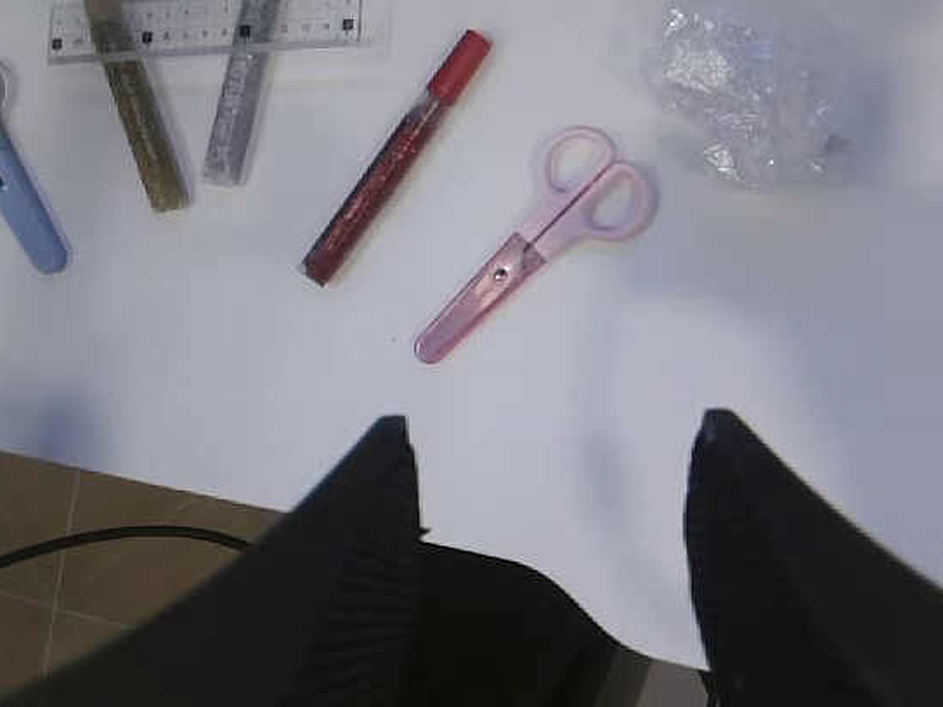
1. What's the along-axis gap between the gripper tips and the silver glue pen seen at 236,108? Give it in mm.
about 290 mm
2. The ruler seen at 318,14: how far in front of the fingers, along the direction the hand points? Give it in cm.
about 30.2 cm
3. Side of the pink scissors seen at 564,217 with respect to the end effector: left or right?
right
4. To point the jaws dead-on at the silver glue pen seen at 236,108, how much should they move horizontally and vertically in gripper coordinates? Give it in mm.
left by 137 mm and down by 26 mm
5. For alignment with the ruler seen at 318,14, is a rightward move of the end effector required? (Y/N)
N
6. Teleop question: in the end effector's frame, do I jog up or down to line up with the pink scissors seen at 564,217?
down
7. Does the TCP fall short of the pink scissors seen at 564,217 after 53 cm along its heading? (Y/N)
N
